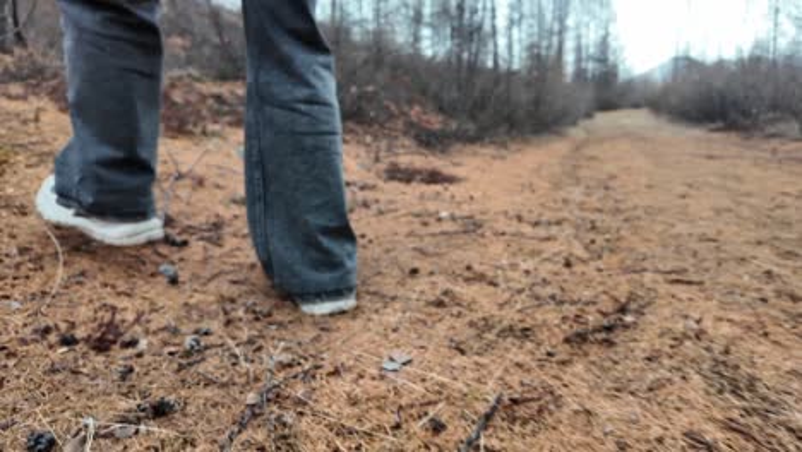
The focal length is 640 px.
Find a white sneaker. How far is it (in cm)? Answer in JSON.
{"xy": [96, 225], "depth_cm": 119.5}
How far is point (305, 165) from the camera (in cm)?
105.6
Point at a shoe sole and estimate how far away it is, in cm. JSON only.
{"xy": [96, 233], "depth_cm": 119.4}
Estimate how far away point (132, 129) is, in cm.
117.0
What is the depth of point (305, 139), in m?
1.052
